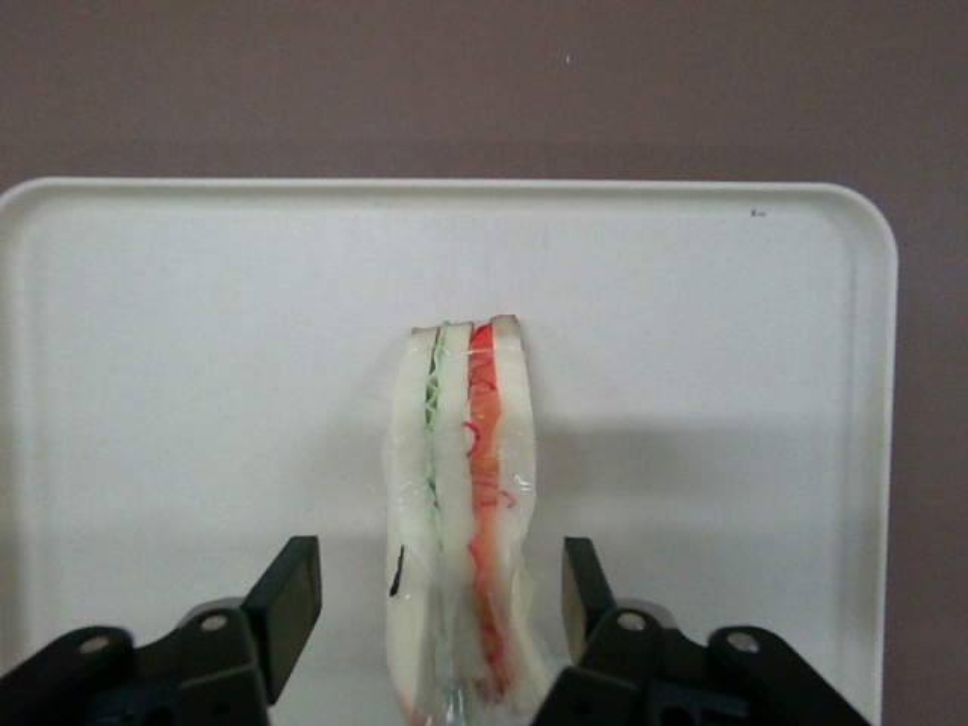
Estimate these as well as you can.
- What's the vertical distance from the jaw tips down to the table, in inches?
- approx. 3.6 inches
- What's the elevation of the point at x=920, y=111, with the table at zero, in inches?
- approx. 0.0 inches
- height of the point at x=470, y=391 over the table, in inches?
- approx. 1.6 inches
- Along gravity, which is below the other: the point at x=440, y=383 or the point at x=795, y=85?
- the point at x=795, y=85
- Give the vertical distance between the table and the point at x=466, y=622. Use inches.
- approx. 2.8 inches
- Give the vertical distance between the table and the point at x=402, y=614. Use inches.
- approx. 2.8 inches
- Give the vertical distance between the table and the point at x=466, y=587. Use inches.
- approx. 2.8 inches
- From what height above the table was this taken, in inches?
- approx. 10.0 inches
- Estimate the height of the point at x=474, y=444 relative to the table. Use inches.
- approx. 2.1 inches
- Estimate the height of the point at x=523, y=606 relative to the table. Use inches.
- approx. 2.8 inches
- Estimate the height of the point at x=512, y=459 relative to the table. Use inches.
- approx. 2.2 inches
